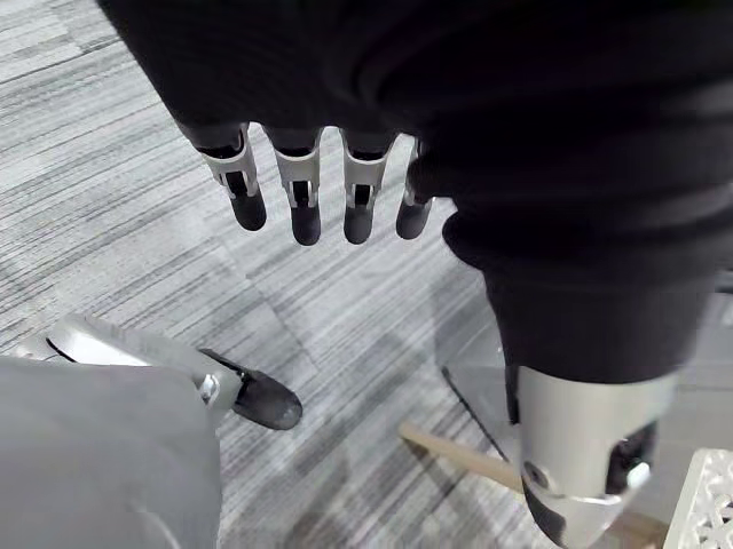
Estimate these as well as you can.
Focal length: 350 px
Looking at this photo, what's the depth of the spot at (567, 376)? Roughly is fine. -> Seen from the camera, the spot at (567, 376) lies at a depth of 0.07 metres.
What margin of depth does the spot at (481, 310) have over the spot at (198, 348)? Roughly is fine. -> Depth-wise, the spot at (481, 310) exceeds the spot at (198, 348) by 0.21 metres.
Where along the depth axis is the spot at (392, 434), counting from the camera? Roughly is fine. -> The distance from the camera to the spot at (392, 434) is 0.63 metres.
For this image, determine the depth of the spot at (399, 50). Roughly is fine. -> Judging by eye, the spot at (399, 50) is 0.05 metres from the camera.
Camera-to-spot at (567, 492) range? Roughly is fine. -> The estimated depth of the spot at (567, 492) from the camera is 0.10 metres.
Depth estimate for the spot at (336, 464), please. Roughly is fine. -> Along the camera's viewing axis, the spot at (336, 464) is 0.58 metres out.
